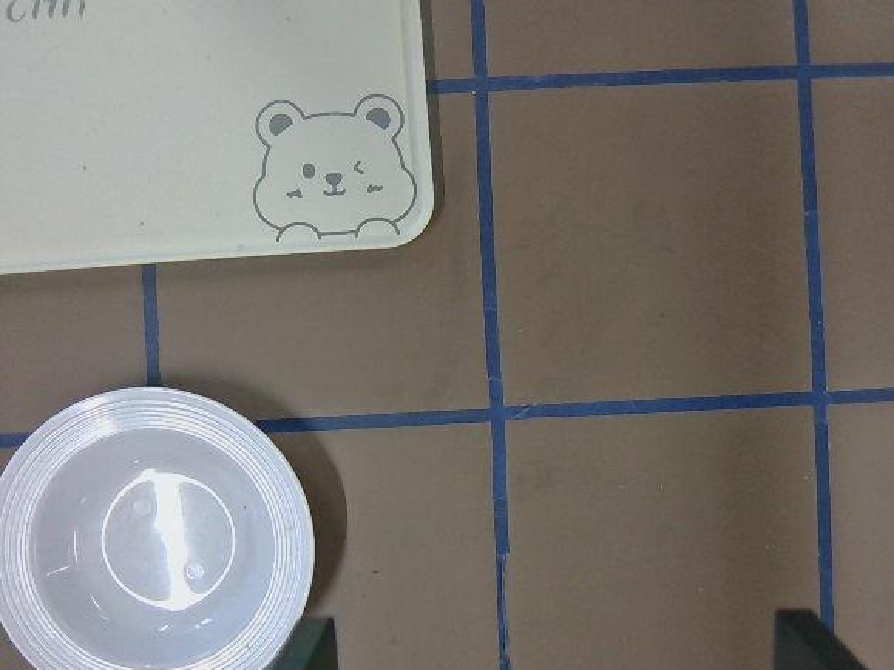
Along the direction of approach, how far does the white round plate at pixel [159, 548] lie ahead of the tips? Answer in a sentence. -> I'd say 346 mm.
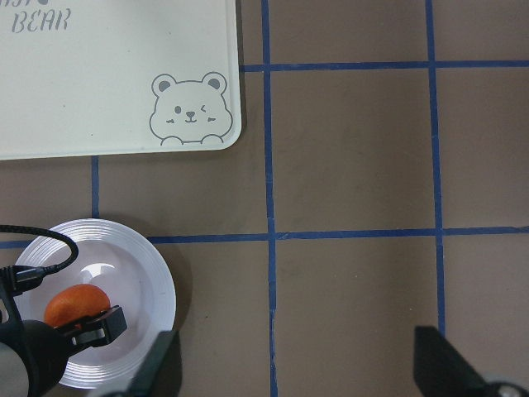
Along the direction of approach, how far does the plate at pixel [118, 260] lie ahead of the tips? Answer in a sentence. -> I'd say 359 mm.
